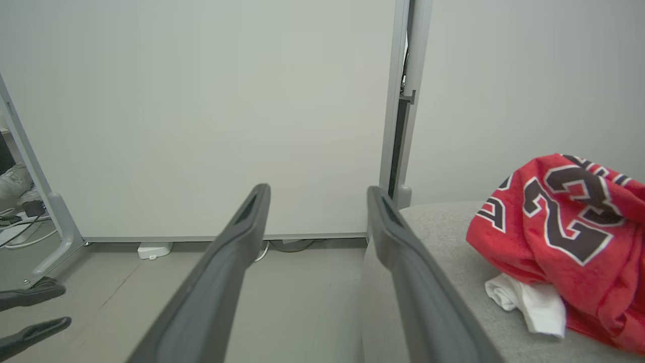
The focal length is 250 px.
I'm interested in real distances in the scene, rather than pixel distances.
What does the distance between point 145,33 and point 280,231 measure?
59.9 cm

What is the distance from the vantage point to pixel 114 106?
1.947 ft

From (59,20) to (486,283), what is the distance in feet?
3.014

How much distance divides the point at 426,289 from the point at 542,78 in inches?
30.61

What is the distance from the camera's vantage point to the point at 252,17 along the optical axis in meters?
0.523

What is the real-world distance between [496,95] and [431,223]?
1.462ft

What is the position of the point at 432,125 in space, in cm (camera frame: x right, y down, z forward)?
(28.4, -13.9, 62.7)

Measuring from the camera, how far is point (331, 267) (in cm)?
74.8

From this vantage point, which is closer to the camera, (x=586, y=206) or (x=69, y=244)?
(x=586, y=206)

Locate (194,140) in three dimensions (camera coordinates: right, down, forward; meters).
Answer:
(-0.326, -0.102, 0.635)

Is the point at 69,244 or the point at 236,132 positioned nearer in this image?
the point at 236,132

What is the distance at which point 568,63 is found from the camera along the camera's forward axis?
56.1 centimetres

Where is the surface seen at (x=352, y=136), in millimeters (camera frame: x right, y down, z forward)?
(84, -111, 639)

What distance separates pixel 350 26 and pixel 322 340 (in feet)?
2.298

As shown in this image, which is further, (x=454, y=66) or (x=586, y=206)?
(x=454, y=66)

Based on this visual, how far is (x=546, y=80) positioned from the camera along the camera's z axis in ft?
1.899

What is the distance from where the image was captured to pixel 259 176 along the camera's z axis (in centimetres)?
68.1

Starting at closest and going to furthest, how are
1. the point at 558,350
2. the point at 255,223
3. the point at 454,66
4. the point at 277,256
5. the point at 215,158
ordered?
the point at 255,223 < the point at 558,350 < the point at 454,66 < the point at 215,158 < the point at 277,256

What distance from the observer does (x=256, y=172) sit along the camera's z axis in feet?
2.217

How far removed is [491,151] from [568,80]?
240mm

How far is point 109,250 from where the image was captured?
0.825 metres

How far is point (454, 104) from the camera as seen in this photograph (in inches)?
23.78

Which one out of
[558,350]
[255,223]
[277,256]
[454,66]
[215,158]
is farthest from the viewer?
[277,256]
